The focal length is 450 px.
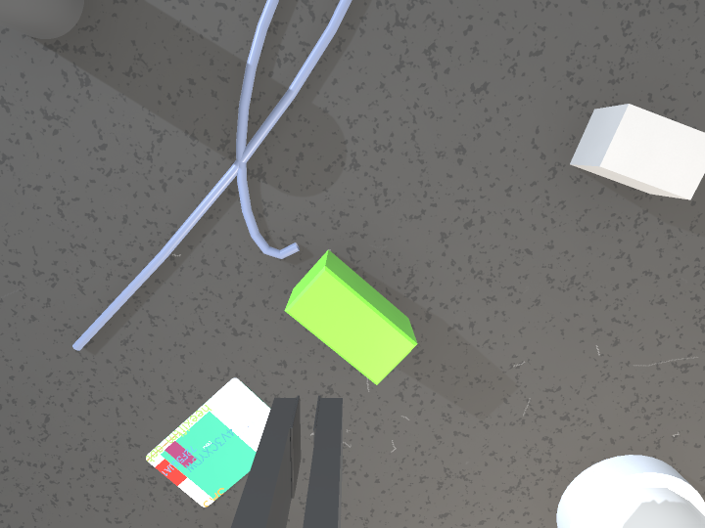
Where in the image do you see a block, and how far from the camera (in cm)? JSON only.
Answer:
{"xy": [352, 318], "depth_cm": 23.1}

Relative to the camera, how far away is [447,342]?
27.8cm

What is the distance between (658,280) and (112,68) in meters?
0.33

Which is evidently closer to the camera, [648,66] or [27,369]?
[648,66]

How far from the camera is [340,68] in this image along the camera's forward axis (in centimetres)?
23.9

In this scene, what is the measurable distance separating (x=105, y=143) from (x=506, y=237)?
0.754 ft

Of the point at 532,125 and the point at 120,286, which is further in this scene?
the point at 120,286

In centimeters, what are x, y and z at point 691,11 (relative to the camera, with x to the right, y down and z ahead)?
(17.4, -13.0, 23.4)

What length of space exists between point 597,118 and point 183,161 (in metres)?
0.22

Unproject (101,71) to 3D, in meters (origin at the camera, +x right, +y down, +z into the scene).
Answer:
(-0.132, -0.101, 0.239)

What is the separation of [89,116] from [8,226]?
0.08 m

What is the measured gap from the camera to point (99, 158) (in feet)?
0.82

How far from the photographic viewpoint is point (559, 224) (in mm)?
260

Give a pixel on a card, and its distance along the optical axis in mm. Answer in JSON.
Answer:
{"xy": [213, 443], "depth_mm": 293}

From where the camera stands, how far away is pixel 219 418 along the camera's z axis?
289 millimetres

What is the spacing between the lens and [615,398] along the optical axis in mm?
288

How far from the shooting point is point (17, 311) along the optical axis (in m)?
0.27

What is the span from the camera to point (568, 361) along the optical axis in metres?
0.28
